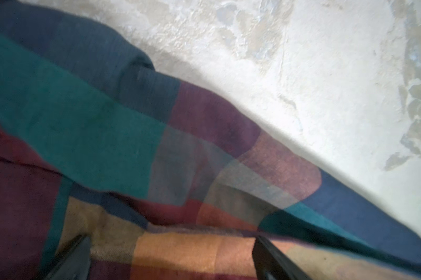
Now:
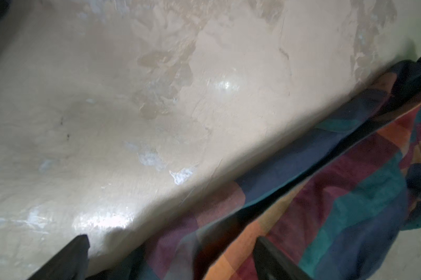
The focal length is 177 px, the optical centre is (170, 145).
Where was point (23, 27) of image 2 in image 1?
out of view
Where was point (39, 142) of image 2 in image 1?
out of view
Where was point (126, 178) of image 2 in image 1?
out of view
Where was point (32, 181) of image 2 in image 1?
out of view
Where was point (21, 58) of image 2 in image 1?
out of view
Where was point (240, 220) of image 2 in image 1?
out of view
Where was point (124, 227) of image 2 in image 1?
out of view
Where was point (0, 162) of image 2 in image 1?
out of view
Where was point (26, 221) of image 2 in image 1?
out of view
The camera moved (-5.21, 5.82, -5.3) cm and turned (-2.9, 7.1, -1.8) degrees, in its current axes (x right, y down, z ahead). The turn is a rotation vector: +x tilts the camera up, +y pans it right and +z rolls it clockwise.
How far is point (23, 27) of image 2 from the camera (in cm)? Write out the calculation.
Same point in image 1: out of view, so can't triangulate
Depth by eye ≈ 11.1 cm
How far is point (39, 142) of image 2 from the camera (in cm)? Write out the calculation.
Same point in image 1: out of view, so can't triangulate
Depth by eye ≈ 12.2 cm
